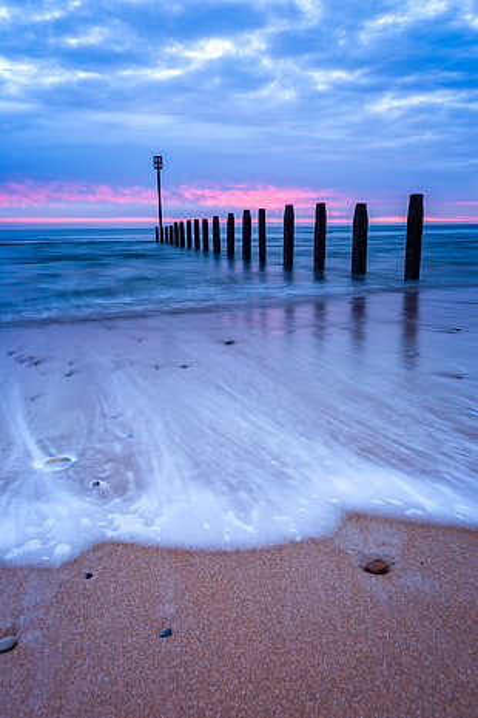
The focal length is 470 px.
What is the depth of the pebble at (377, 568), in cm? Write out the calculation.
Endpoints: (362, 566), (389, 566)
Physical size ≈ 7.9 cm
Size in pixels = 389 - 362 = 27 px
Distance from the camera = focal length * physical size / size in pixels = 470 * 7.9 / 27 = 137.5 cm
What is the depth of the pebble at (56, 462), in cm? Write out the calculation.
Endpoints: (43, 466), (73, 461)
Physical size ≈ 13.6 cm
Size in pixels = sqrt((73 - 43)^2 + (466 - 461)^2) = 30 px
Distance from the camera = focal length * physical size / size in pixels = 470 * 13.6 / 30 = 213.1 cm
